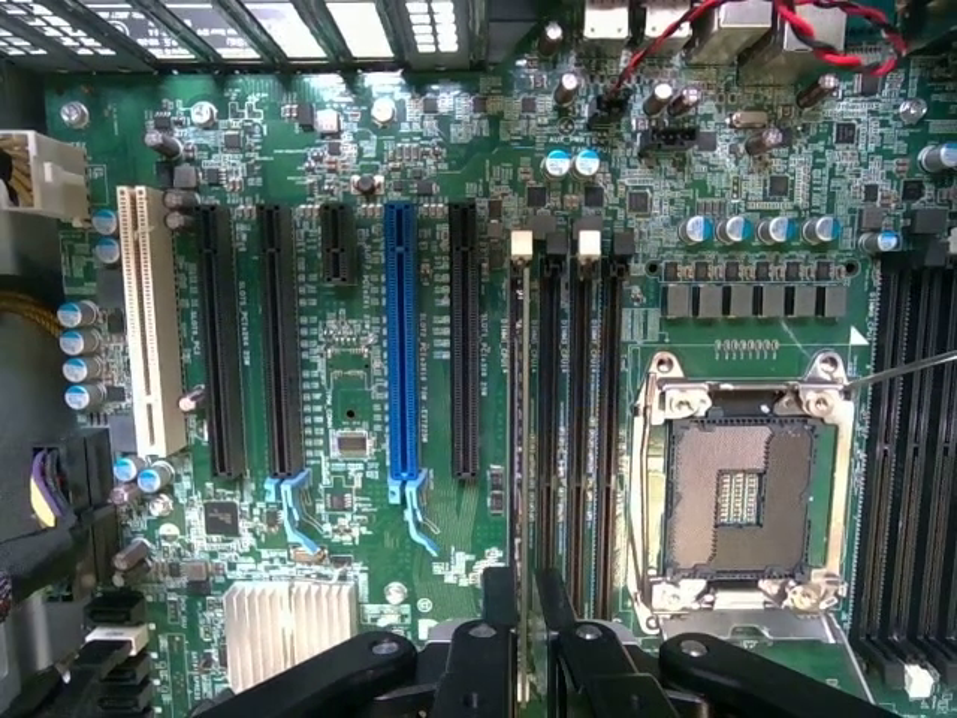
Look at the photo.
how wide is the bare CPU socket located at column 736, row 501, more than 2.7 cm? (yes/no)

Yes.

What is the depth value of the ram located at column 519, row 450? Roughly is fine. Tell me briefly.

20 cm or so.

